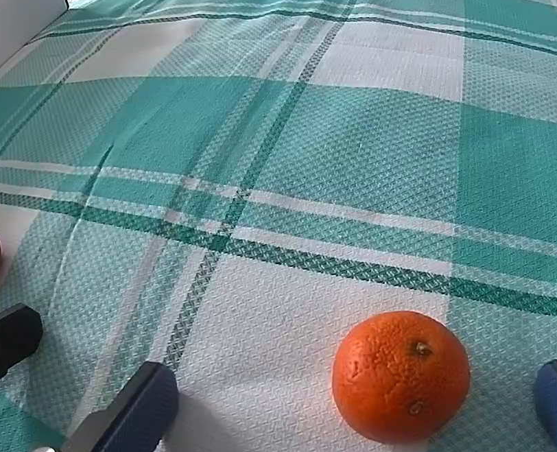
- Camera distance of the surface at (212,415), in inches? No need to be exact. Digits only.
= 4
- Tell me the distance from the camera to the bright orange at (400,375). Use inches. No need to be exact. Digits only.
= 3
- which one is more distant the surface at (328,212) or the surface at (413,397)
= surface at (328,212)
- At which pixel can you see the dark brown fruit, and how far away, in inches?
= No dark brown fruit in view.
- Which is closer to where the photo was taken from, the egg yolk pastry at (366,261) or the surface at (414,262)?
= Not found.
